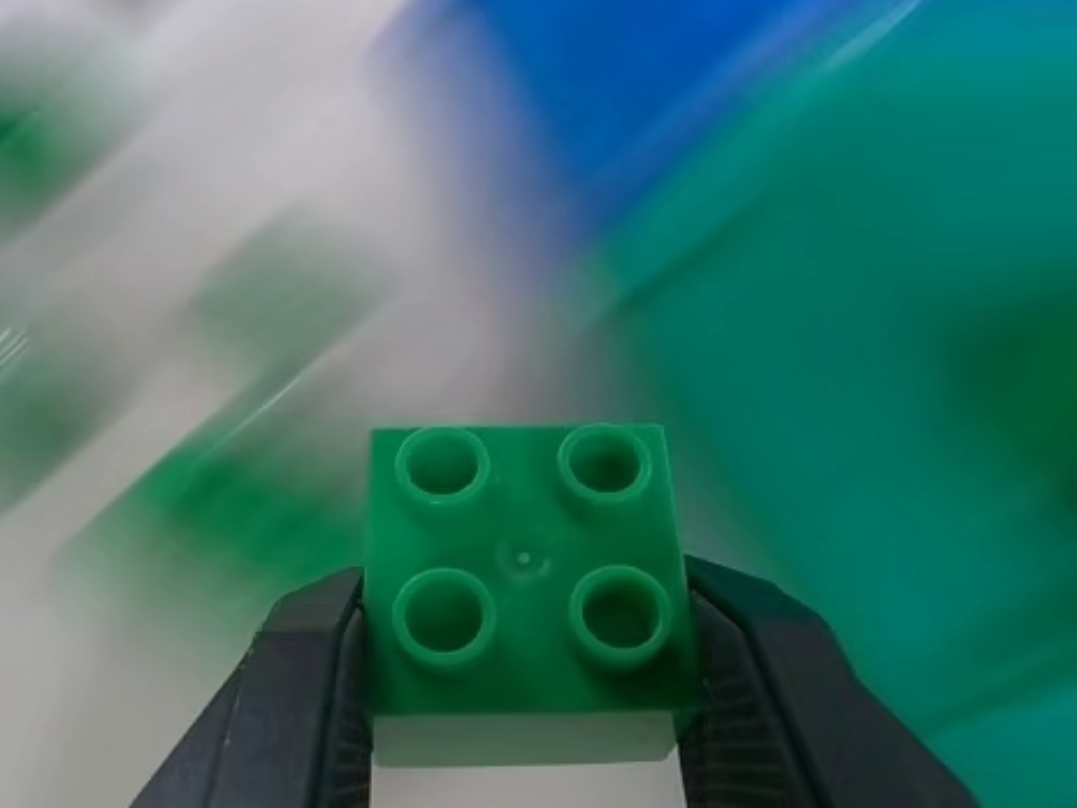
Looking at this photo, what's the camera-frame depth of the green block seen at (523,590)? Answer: 8.7 cm.
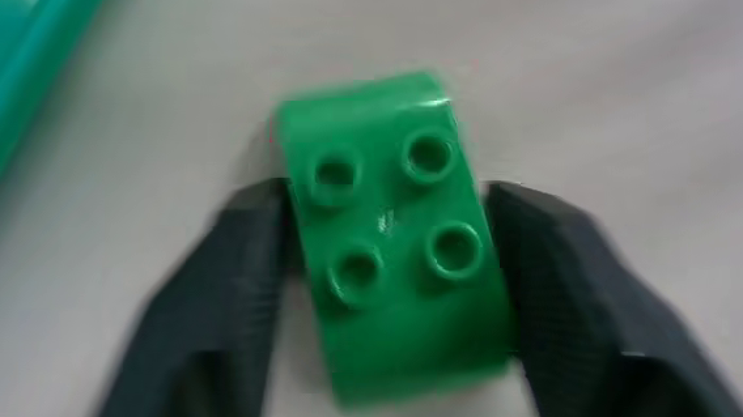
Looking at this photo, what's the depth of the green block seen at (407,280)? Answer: 8.4 cm.
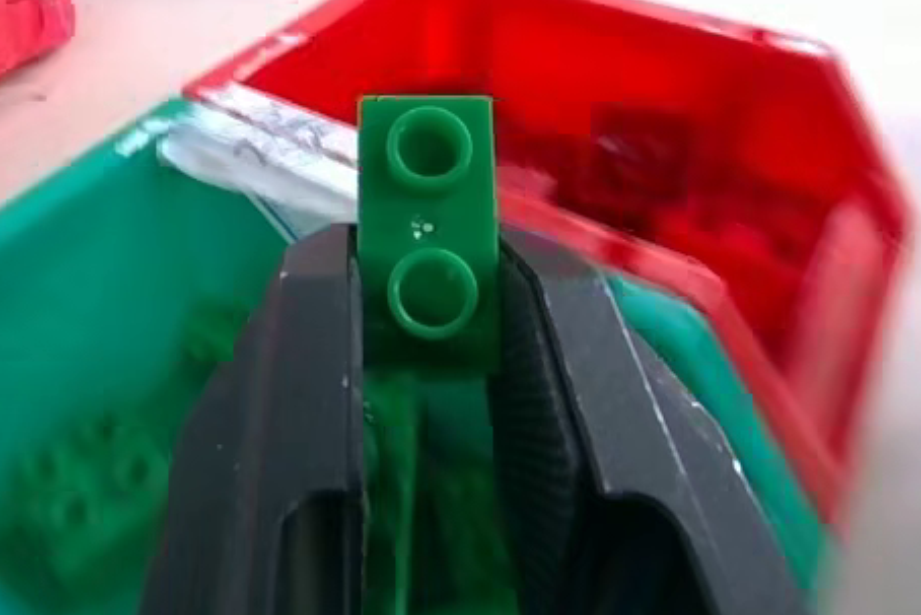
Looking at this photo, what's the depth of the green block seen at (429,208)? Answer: 9.0 cm.
